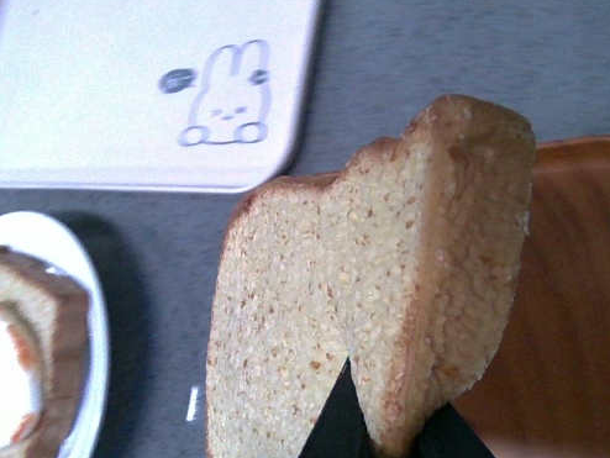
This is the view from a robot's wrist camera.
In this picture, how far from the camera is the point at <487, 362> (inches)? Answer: 2.9 in
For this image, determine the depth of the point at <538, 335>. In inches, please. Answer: 7.7 in
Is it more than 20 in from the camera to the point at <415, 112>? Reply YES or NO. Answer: NO
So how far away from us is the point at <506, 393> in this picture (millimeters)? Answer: 195 mm
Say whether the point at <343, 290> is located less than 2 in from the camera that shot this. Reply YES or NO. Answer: NO
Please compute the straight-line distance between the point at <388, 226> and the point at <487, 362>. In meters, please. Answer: 0.027 m
